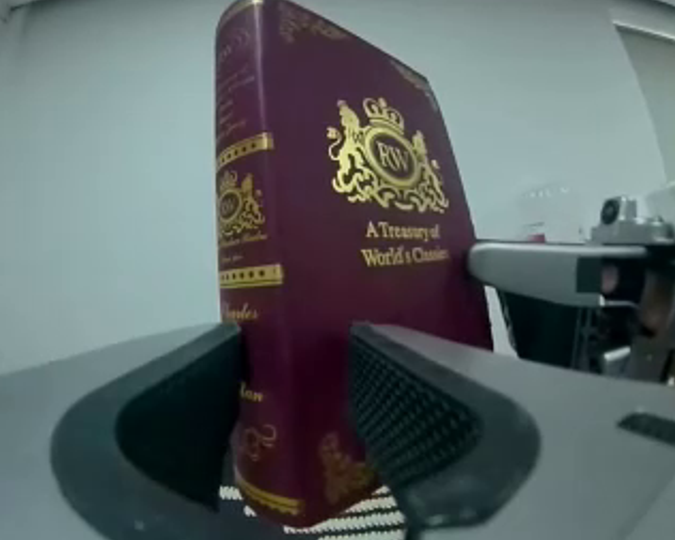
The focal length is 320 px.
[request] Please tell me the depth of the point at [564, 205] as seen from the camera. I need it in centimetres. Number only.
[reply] 126
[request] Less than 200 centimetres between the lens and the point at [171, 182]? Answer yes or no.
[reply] Yes.
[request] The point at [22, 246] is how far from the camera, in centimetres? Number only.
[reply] 120
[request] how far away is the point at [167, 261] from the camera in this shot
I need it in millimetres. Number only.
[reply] 1317
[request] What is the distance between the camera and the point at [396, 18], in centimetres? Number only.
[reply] 136
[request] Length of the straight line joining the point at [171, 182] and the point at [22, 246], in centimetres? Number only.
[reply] 90
